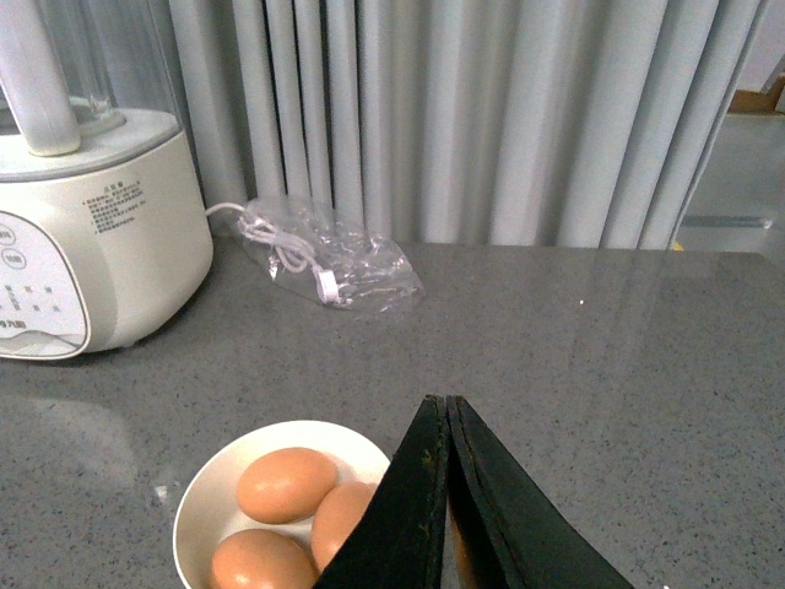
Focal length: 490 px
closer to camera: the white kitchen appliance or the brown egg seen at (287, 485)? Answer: The brown egg
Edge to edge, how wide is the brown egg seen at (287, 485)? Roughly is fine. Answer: 56 mm
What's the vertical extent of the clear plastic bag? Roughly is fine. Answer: 61 mm
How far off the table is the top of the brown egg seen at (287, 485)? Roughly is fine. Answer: 43 mm
